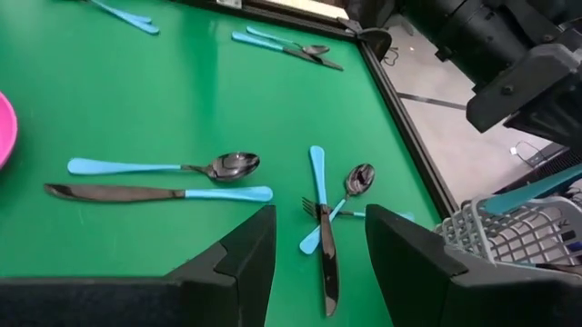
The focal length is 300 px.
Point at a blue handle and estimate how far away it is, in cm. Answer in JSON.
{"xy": [259, 194], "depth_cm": 35.7}
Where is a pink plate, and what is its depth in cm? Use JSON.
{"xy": [9, 126], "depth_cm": 28.5}
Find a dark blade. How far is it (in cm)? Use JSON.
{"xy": [104, 193], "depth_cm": 29.8}
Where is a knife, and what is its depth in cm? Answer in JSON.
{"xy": [316, 151], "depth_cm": 43.1}
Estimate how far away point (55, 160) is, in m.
0.30
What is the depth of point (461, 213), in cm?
28.3
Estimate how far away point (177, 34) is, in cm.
49.8
